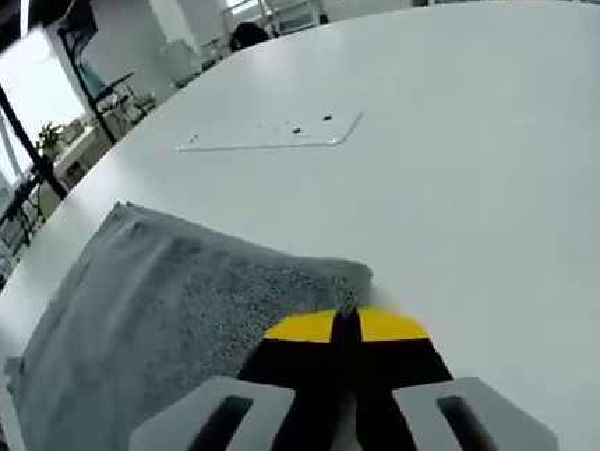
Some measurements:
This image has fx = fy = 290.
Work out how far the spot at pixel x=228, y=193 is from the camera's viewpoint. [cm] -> 26.4
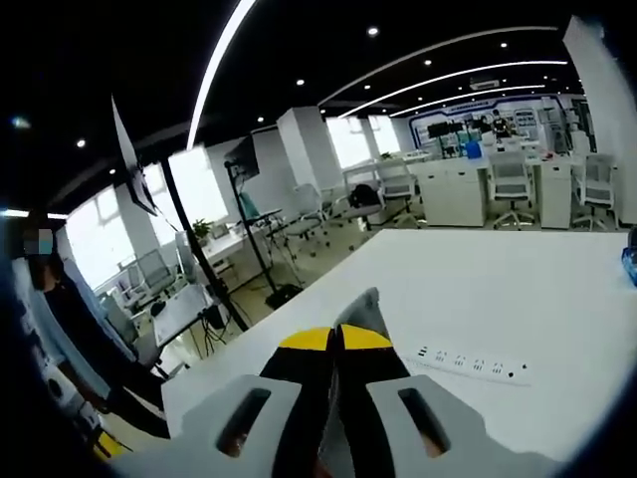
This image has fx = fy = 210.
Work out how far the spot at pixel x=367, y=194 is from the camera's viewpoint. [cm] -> 257.3
